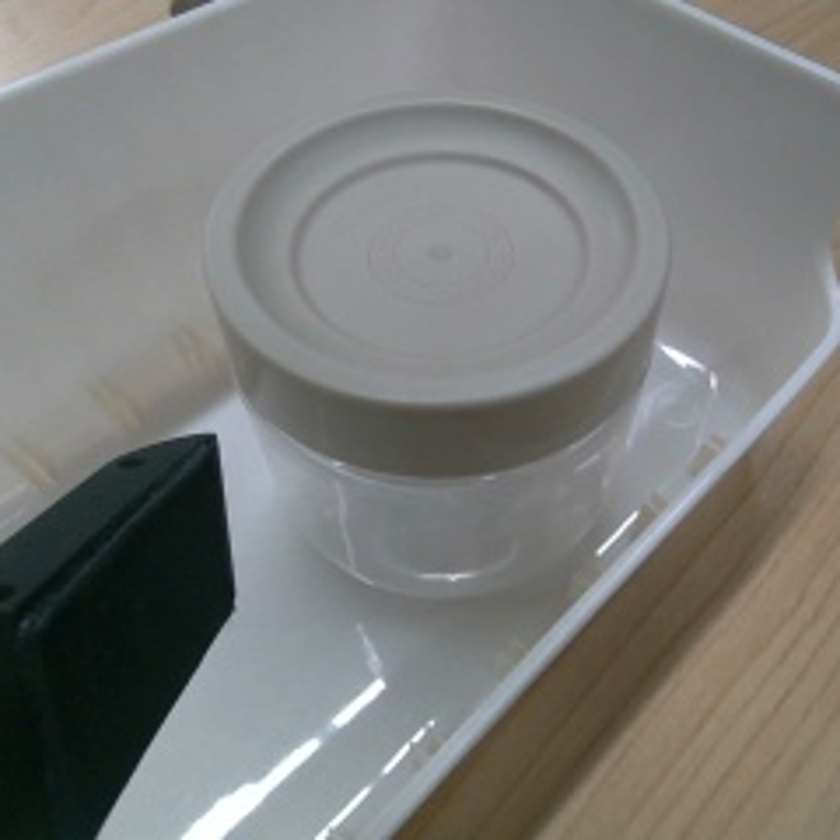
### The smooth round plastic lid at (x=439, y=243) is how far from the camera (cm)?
13.4 cm.

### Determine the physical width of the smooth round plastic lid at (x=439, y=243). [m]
0.072 m.

